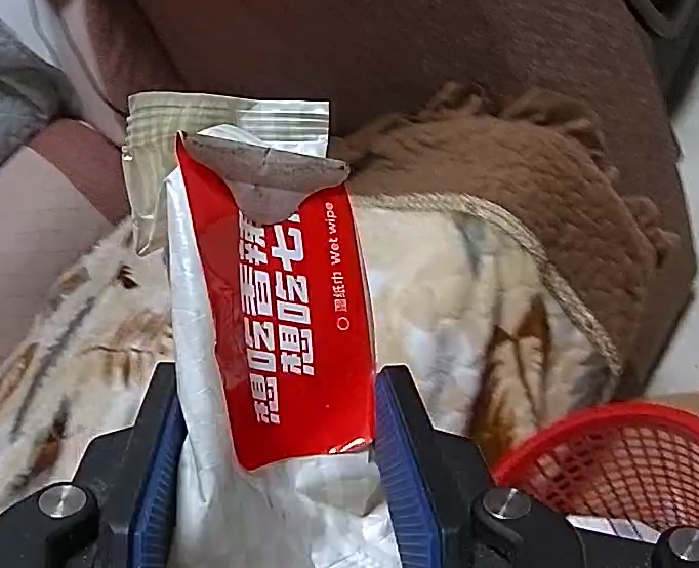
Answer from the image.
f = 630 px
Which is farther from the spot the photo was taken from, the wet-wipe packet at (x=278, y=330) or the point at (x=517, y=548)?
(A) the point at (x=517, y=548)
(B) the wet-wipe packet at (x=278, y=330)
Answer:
B
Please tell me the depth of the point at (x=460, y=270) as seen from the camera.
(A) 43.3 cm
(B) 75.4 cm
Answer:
A
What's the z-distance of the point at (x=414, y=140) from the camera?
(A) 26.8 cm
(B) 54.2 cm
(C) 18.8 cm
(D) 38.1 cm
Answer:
B
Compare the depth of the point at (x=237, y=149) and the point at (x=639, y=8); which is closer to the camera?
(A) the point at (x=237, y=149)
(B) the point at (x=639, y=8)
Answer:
A
